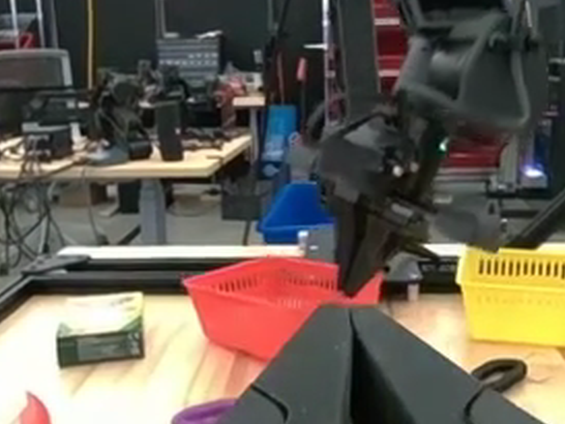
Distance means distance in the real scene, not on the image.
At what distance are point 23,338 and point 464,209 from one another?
0.428 metres

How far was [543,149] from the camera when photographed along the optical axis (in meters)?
3.796

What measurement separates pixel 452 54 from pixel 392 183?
0.327ft

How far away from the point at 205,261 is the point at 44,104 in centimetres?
212.2

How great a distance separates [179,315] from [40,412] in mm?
235

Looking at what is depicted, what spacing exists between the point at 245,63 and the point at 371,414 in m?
4.625

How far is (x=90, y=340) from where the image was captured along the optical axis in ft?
1.876

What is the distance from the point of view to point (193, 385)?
53.2 cm

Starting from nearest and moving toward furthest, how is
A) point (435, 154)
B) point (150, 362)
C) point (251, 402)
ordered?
1. point (251, 402)
2. point (435, 154)
3. point (150, 362)

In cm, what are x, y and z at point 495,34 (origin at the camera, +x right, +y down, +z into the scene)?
(13.6, -11.3, 42.6)

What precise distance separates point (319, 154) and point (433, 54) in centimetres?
11.4

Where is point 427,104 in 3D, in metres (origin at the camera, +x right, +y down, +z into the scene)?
(0.099, -0.073, 0.459)

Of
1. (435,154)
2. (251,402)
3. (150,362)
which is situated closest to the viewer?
(251,402)

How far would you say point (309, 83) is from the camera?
13.660 feet

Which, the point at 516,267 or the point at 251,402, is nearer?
the point at 251,402

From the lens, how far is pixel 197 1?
4.560 metres

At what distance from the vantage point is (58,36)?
4.652 m

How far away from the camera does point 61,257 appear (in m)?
0.812

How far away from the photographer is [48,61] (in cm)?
339.7

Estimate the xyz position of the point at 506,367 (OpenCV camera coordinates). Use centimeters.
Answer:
(17.7, 12.3, 52.6)

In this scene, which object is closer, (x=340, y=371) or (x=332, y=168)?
(x=340, y=371)

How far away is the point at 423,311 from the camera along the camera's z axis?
2.176ft

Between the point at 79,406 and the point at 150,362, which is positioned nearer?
the point at 79,406
